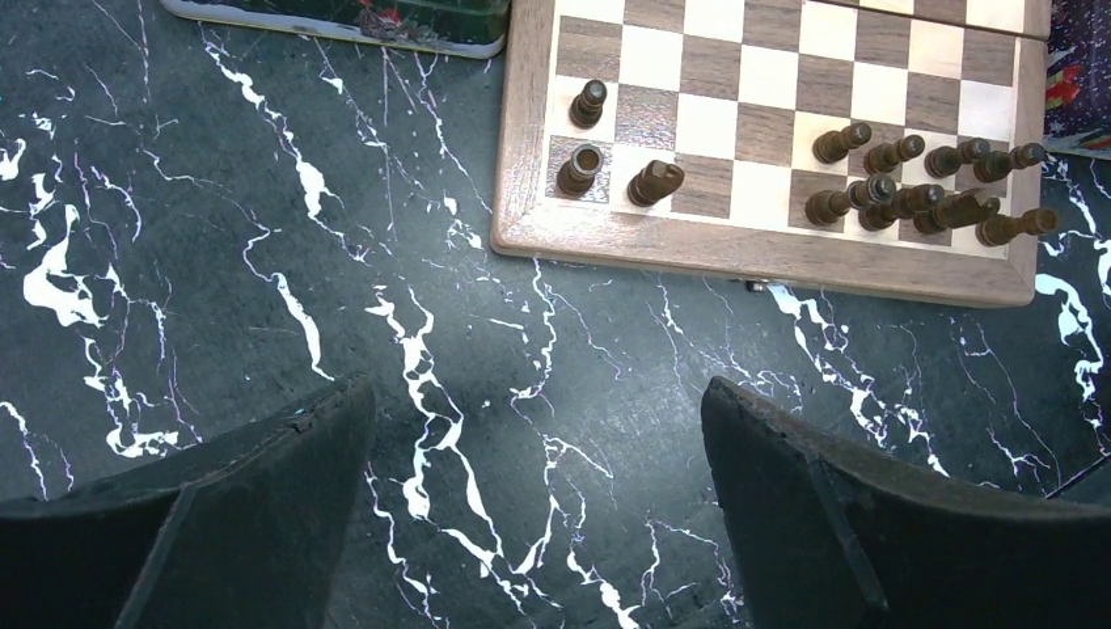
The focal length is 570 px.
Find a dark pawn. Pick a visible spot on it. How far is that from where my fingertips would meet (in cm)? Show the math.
Where the fingertips would meet: at (536, 387), depth ≈ 14.9 cm
Dark pawn: at (850, 138), depth ≈ 26.3 cm
Ahead = object depth − fingertip depth = 26.3 − 14.9 = 11.4 cm
Right of the fingertips ≈ 14.5 cm
Down from the fingertips ≈ -10.3 cm
Distance = √(ahead² + right² + down²) = √(11.4² + 14.5² + (-10.3)²) = 21.1 cm
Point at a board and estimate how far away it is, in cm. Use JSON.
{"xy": [734, 75], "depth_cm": 28.0}
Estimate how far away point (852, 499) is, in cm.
7.7
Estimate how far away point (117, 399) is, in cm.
26.4
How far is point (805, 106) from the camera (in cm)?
28.4
